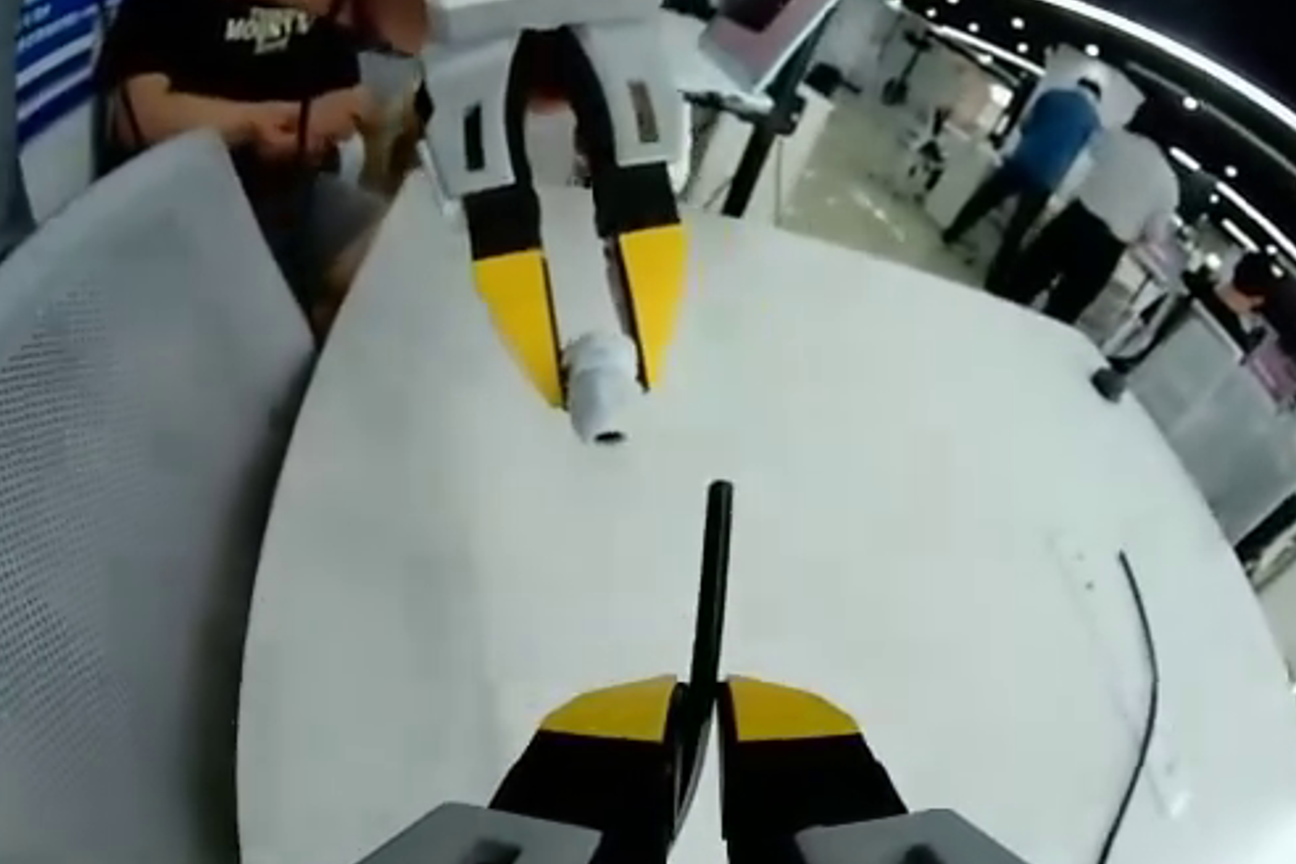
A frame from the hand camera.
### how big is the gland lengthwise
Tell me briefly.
That's around 3.2cm.

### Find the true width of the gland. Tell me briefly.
The gland: about 2.0cm.

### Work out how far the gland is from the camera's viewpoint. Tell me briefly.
Around 14.8cm.

